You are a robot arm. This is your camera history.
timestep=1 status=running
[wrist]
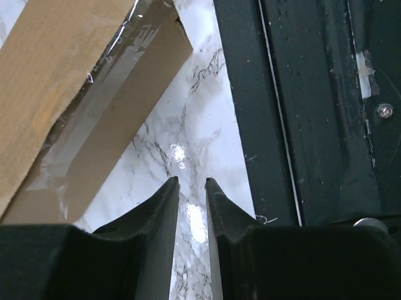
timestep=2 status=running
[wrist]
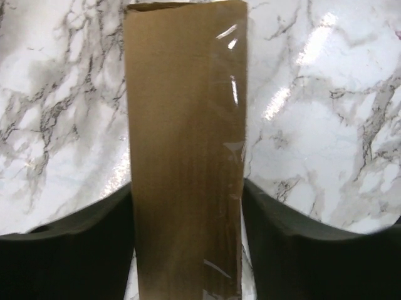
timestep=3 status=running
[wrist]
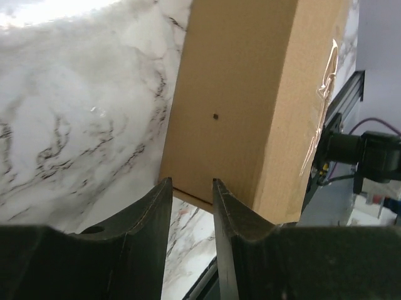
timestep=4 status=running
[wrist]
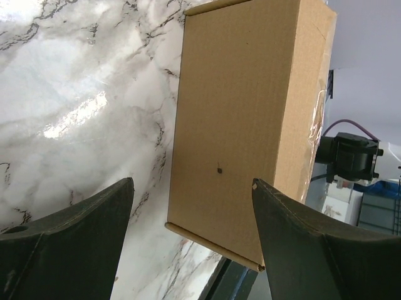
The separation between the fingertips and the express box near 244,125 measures 5.4 centimeters.
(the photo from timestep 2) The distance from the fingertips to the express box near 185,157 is 4.7 centimeters.
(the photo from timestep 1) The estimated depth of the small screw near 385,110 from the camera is 19.1 centimeters.
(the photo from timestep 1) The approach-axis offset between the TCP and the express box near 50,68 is 1.9 centimeters.
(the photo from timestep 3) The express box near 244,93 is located 6.3 centimeters from the end effector's fingertips.
